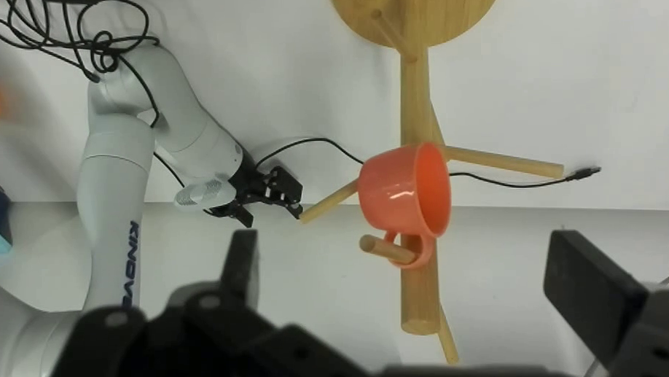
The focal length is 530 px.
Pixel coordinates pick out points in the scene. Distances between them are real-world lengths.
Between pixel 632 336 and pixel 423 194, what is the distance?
0.221m

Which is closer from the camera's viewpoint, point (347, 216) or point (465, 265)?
point (465, 265)

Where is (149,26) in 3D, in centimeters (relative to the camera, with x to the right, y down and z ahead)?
(-20.1, -17.5, 56.2)

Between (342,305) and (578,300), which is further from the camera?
(342,305)

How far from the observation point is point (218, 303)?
0.374 ft

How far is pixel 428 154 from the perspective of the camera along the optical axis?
32.2 cm

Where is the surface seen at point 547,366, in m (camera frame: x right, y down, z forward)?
(0.273, 0.229, 0.716)

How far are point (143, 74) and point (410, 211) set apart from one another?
0.380 meters

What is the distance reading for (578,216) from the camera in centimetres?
80.7

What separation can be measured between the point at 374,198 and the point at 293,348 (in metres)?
0.219

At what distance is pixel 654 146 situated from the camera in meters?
0.681

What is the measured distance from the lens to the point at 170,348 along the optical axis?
0.360 feet

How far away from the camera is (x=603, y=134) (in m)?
0.669

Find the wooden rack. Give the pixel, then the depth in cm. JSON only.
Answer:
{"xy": [415, 98], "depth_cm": 40.6}

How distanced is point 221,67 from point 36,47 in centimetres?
20.8

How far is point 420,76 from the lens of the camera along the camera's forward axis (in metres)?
0.417

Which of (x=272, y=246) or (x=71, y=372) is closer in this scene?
(x=71, y=372)

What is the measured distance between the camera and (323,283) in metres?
0.784
